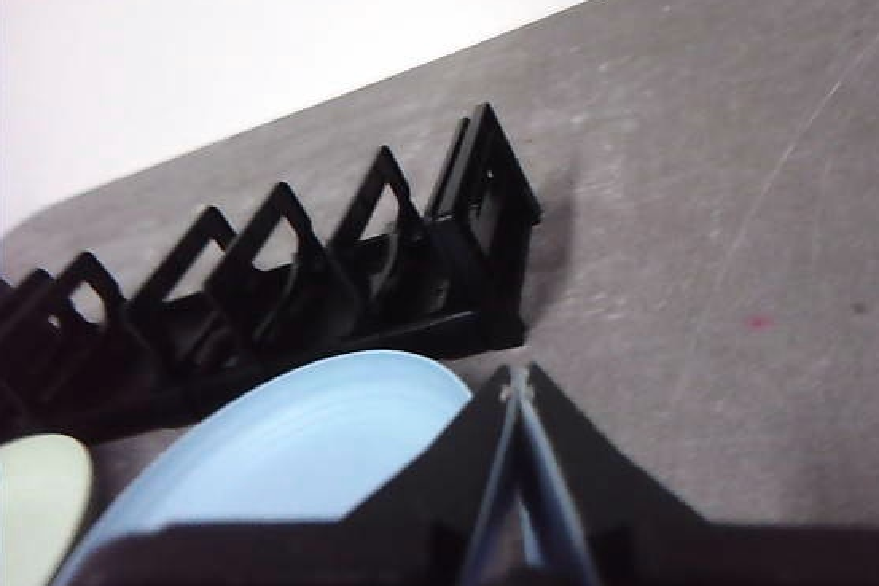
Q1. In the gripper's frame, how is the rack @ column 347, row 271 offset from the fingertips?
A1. 81 millimeters left; 63 millimeters down; 199 millimeters forward

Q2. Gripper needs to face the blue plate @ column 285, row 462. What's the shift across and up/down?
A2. 111 millimeters left; 149 millimeters down

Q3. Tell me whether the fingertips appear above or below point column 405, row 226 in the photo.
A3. below

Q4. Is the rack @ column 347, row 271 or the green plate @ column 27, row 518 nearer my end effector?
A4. the rack

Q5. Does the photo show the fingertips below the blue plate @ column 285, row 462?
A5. no

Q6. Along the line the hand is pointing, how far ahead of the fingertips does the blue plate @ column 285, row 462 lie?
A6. 168 millimeters

